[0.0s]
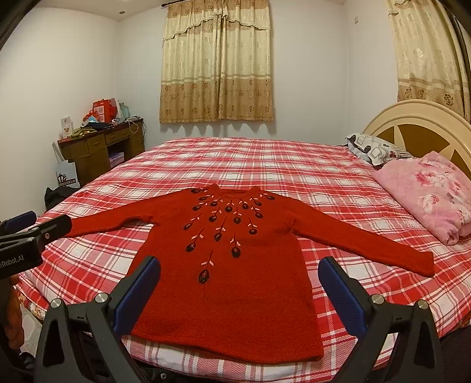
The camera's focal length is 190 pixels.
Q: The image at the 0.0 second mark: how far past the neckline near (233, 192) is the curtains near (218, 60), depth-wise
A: 1.315 m
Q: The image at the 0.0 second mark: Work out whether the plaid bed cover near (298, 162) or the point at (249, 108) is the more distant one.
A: The point at (249, 108)
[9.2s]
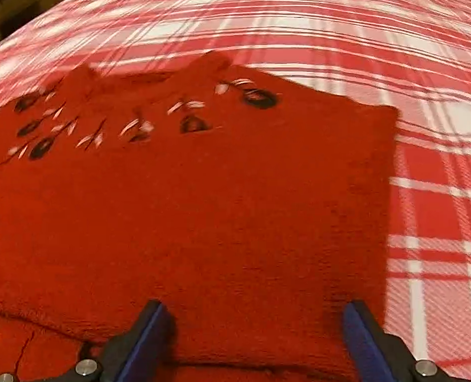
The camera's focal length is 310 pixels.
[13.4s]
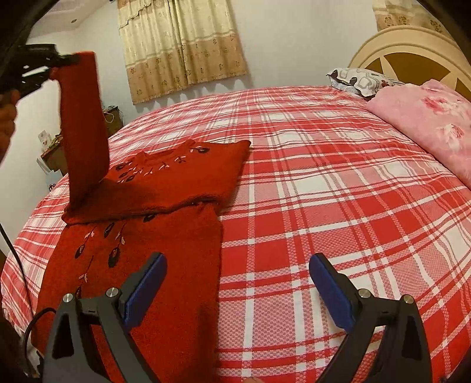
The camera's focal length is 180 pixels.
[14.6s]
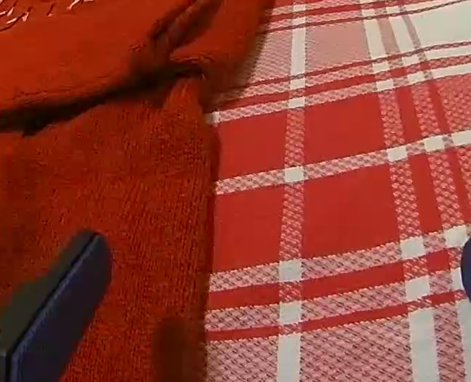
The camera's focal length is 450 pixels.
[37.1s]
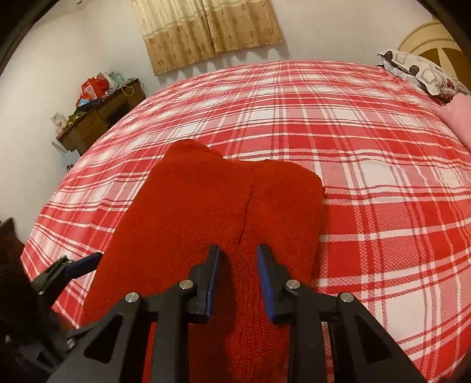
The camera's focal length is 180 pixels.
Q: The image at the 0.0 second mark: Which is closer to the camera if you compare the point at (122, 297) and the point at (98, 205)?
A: The point at (122, 297)
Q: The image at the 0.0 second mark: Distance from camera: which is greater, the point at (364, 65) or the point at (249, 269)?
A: The point at (364, 65)
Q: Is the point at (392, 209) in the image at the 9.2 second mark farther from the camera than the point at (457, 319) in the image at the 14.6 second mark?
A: Yep
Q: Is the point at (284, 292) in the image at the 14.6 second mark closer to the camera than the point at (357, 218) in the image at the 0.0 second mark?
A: Yep
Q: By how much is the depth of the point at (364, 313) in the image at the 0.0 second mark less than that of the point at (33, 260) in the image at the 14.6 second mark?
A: 0.117 m
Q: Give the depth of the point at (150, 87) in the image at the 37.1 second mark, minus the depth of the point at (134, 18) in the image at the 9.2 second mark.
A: 1.406 m
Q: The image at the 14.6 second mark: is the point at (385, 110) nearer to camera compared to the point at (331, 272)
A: Nope
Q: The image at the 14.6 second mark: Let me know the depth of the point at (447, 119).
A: 0.155 m
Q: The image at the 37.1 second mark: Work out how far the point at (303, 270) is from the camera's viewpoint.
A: 0.108 m
